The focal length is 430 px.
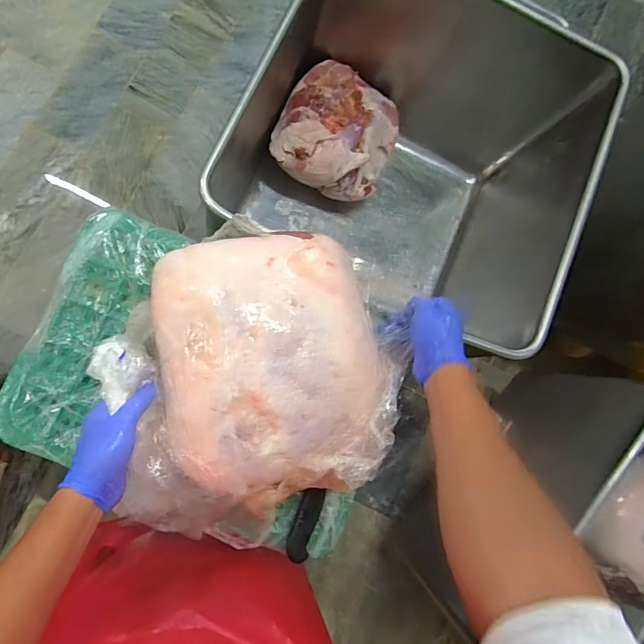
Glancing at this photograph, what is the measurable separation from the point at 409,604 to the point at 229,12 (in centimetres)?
194.3

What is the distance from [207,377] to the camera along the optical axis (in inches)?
17.62

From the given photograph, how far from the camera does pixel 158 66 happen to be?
4.394ft

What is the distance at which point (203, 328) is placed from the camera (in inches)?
17.85

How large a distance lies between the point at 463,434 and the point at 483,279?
718mm

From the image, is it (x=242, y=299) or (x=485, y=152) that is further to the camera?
(x=485, y=152)

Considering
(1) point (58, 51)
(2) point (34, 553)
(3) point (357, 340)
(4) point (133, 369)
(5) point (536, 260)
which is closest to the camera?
(2) point (34, 553)

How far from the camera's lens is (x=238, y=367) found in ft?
1.483

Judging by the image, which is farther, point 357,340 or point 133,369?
point 357,340

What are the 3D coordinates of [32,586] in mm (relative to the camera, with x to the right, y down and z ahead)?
(-254, 232, 352)

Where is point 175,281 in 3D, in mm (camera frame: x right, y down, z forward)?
(-168, -46, 466)

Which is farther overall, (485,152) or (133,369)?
(485,152)

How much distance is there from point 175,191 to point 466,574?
4.191ft

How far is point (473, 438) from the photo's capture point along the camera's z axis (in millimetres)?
454

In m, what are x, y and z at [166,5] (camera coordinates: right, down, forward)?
(-0.524, -1.060, 1.347)

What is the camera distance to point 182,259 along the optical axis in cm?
47.8

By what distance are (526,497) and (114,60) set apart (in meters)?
1.596

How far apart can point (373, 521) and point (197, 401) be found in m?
1.125

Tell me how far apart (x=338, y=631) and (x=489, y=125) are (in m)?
1.490

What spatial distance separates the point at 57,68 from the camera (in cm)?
126.4

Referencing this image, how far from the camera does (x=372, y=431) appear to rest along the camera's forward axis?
1.701 feet

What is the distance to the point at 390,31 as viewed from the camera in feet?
3.477

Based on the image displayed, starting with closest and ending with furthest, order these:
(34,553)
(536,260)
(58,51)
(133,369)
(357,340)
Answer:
(34,553) < (133,369) < (357,340) < (536,260) < (58,51)
